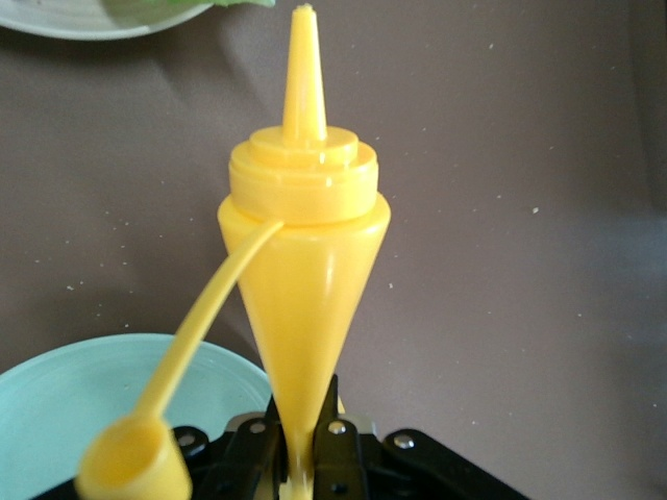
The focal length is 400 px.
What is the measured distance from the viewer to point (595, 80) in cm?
29.0

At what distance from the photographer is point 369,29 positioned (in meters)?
0.23

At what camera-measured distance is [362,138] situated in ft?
0.80

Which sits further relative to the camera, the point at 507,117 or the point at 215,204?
the point at 507,117

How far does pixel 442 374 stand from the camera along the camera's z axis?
0.30 metres

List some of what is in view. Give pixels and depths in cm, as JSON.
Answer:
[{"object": "bottle", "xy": [302, 271], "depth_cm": 9.7}]

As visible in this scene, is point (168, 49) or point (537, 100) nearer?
point (168, 49)

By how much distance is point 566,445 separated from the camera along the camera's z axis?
373mm

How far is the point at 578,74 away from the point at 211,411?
0.34 metres

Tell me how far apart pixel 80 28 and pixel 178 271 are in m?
0.12

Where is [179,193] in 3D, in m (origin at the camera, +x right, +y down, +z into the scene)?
(-0.085, -0.032, 0.217)

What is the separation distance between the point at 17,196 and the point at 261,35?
146mm

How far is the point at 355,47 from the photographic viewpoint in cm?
23.0

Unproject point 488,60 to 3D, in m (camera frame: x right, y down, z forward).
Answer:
(0.098, -0.123, 0.258)

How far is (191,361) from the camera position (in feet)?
0.75

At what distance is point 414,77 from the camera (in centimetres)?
24.5

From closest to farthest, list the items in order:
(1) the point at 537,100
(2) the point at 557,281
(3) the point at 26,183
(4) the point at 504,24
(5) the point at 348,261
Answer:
(5) the point at 348,261, (3) the point at 26,183, (4) the point at 504,24, (1) the point at 537,100, (2) the point at 557,281

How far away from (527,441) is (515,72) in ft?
1.00
